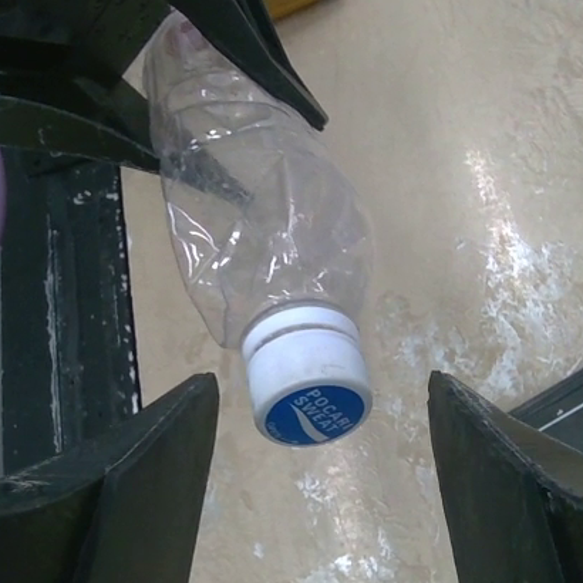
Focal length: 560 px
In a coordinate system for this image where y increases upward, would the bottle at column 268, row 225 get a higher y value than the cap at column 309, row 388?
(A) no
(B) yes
(B)
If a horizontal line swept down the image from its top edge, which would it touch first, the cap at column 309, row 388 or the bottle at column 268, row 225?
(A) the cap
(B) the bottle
(B)
